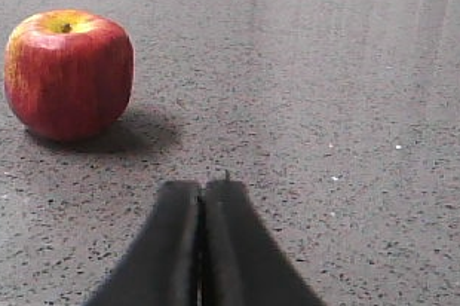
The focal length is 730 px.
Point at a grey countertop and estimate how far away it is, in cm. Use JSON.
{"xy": [399, 89], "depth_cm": 49.9}
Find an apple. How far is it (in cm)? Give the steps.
Position in the image: (69, 75)
Endpoints: (69, 9), (69, 141)
Size in the image = 141 - 9 = 132 px
True size ≈ 7.6 cm
Distance from the camera = focal length × true size / size in the image = 730 × 7.6 / 132 = 42.0 cm
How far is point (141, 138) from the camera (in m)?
0.415
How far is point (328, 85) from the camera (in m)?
0.499
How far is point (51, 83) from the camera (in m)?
0.385
